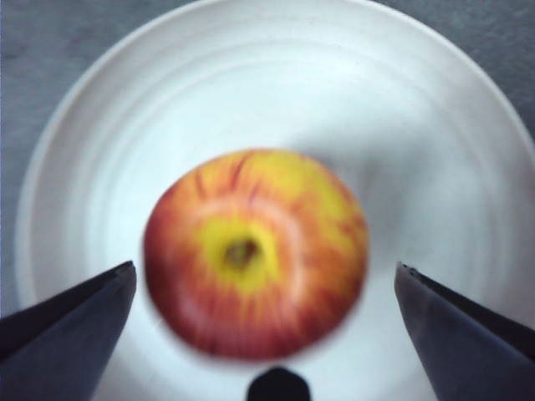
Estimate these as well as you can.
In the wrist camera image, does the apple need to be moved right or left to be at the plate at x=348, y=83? right
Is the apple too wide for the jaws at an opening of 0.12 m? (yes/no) no
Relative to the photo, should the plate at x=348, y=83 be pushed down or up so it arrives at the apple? down
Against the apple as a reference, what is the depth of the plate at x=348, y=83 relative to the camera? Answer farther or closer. farther
